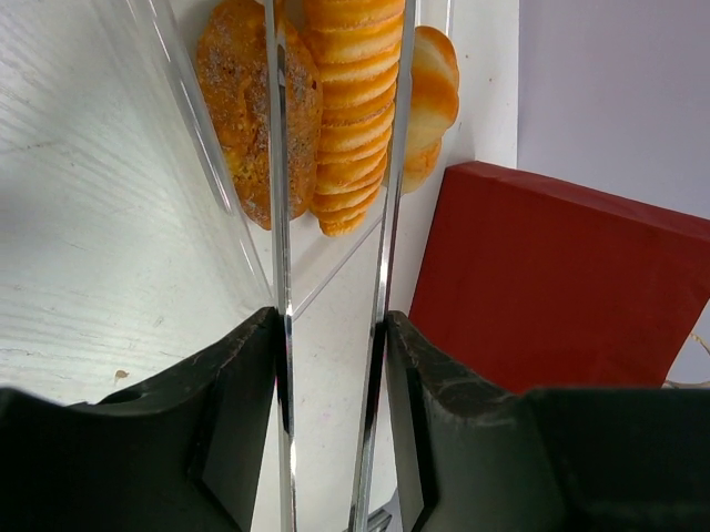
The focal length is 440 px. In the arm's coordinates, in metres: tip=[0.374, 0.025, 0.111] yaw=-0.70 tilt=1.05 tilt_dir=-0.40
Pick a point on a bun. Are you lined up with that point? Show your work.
Bun: at (233, 78)
Where the gripper would land, going straight down: (148, 242)
Error right in the picture ≈ 0.041 m
Error up in the picture ≈ 0.062 m
Picture right, in the arm's axes = (cos(yaw), sin(yaw)) = (cos(-0.70), sin(-0.70)) = (0.765, -0.644)
Picture up, in the arm's axes = (-sin(yaw), cos(yaw)) = (0.644, 0.765)
Move = error right × picture right + error up × picture up = 0.041 × (0.765, -0.644) + 0.062 × (0.644, 0.765) = (0.071, 0.021) m
New position = tip + move = (0.374, 0.025) + (0.071, 0.021) = (0.445, 0.046) m
Length of the move = √(0.071² + 0.021²) = 0.074 m
Lined up (within 0.02 m)? 0.074 ≥ 0.02, so no
